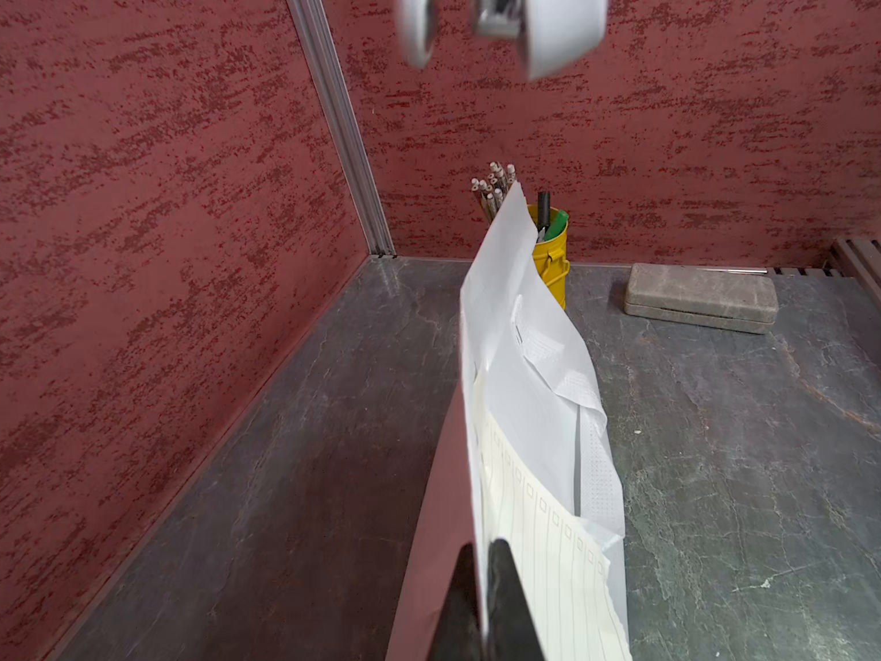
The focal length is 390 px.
<question>What's the range from the camera to the grey oblong case at (701, 299) in cm? Digits only.</question>
<answer>45.8</answer>
<question>Could you tell me the width of the grey oblong case at (701, 299) in cm? Digits only.</question>
<answer>7.3</answer>
